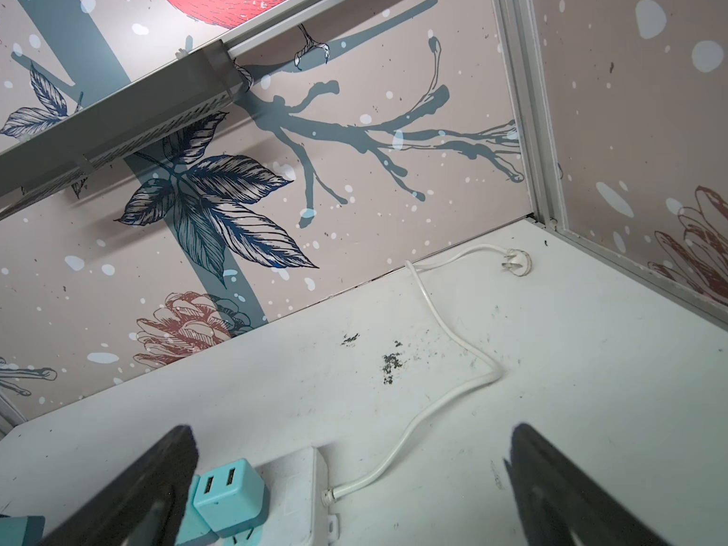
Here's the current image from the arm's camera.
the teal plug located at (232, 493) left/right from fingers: Left by 87mm
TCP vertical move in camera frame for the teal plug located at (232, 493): Down
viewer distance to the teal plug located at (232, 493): 236mm
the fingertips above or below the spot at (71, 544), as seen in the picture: Above
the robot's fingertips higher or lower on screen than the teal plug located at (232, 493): Higher
